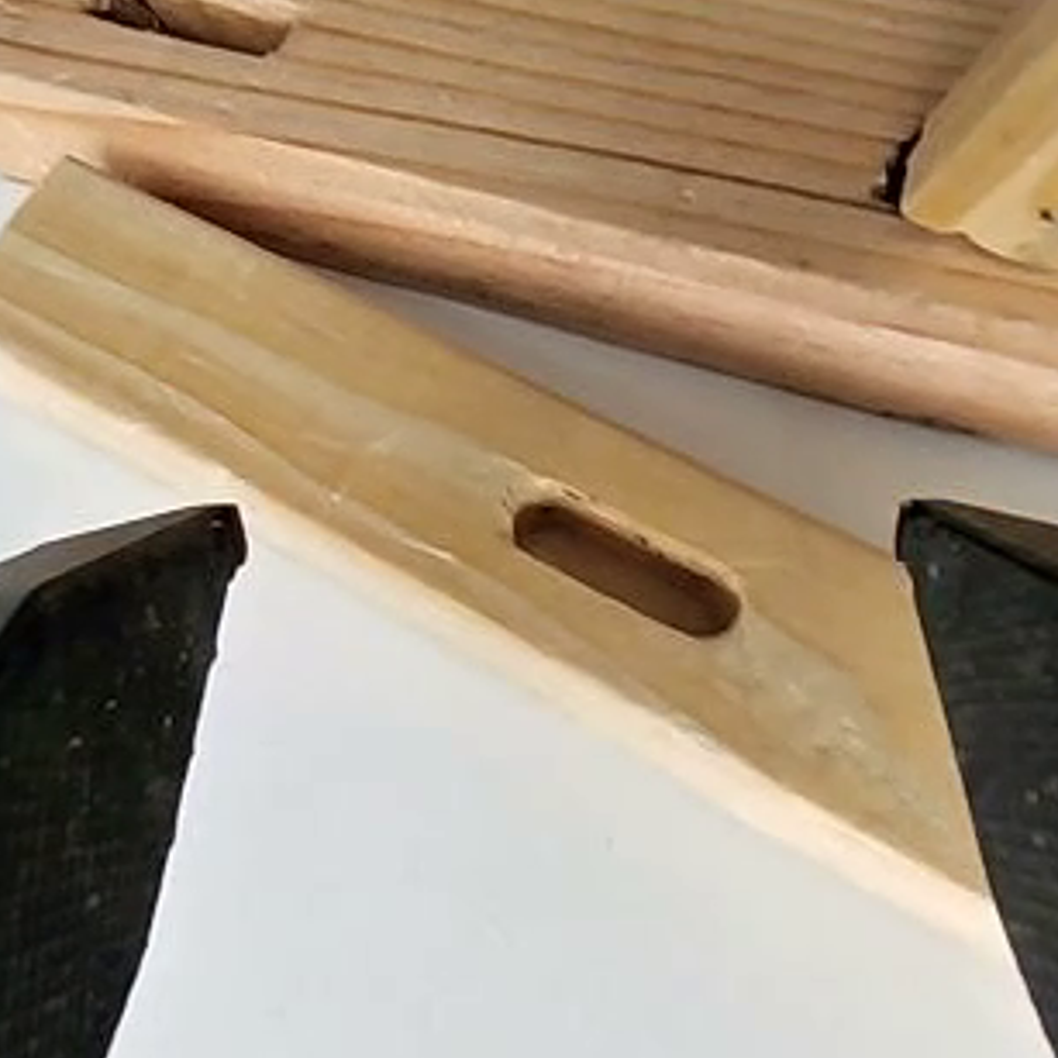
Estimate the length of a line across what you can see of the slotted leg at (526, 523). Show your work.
Physical size: about 3.6 cm
Opposite edges: (458, 642), (589, 415)
Apparent size = sqrt((589 - 458)^2 + (642 - 415)^2) = 262 px
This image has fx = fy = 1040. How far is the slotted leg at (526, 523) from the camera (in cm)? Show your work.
Distance = focal length * physical size / apparent size = 1040 * 3.6 / 262 = 14.3 cm
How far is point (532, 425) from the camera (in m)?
0.14
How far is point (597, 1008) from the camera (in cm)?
12.9
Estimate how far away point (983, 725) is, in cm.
8.3
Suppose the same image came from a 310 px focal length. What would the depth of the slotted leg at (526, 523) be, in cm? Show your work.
Distance = focal length * physical size / apparent size = 310 * 3.6 / 262 = 4.3 cm
